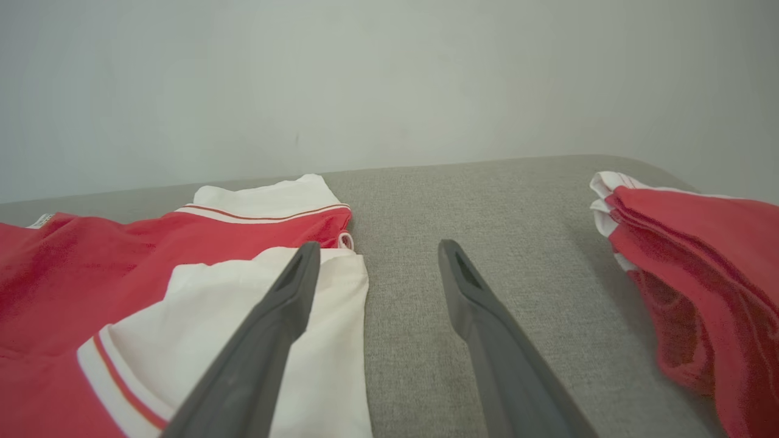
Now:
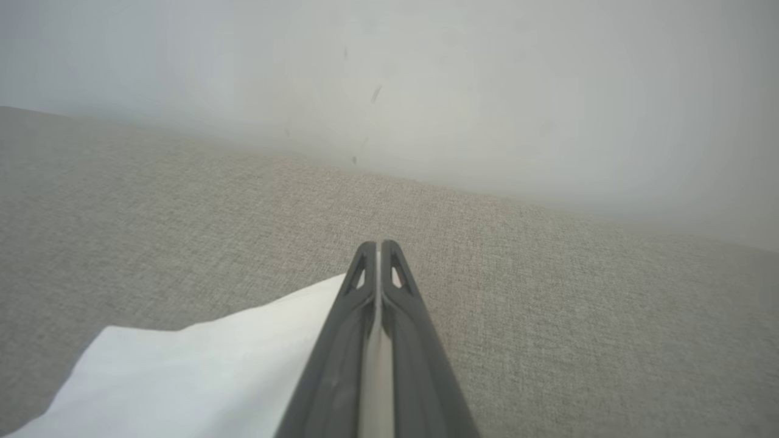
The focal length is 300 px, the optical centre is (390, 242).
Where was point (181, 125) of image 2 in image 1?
[145, 188]
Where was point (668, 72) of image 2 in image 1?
[439, 93]
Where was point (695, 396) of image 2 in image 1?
[420, 200]
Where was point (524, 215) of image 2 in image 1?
[365, 169]
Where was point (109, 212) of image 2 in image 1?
[132, 207]
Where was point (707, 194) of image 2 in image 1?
[496, 155]
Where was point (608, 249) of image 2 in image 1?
[402, 172]
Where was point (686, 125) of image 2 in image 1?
[462, 118]
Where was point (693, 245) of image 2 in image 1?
[449, 164]
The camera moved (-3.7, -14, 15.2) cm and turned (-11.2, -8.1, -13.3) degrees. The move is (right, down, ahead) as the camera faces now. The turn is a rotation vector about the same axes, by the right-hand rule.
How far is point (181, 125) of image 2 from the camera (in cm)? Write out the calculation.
In image 1: (145, 188)
Lens distortion: small
Corrected for the turn = (145, 188) rotated by (11.2, 8.1, 13.3) degrees = (219, 83)
Shift in y = 83 − 125 = -42 px
Pixels from centre = 83 − 242 = -159 px
Depth = (focal length × move down − pixels from centre × move ahead) ÷ shift = (300 × (-14) − (-159) × 15.2) ÷ (-42) = (-4200 − (-2416.8)) ÷ (-42) = -1783.2 ÷ (-42) = 42.5 cm
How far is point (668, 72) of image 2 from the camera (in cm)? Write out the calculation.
In image 1: (439, 93)
Lens distortion: too large to triangulate
Depth by eye ≈ 24.1 cm
